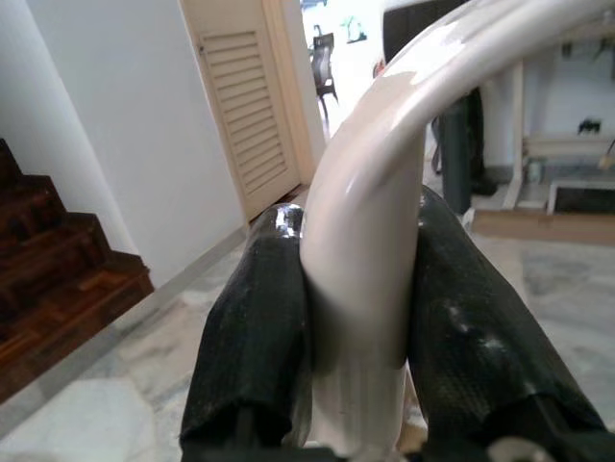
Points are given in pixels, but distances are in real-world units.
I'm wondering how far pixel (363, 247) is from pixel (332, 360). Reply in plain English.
Pixel (332, 360) and pixel (363, 247) are 2.4 cm apart.
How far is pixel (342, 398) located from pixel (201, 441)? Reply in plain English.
The real-world distance between pixel (342, 398) and pixel (201, 441) is approximately 2.8 cm.
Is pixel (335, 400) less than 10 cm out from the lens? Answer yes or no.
yes
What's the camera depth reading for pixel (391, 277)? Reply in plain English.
From where the picture was taken, pixel (391, 277) is about 6.4 cm away.
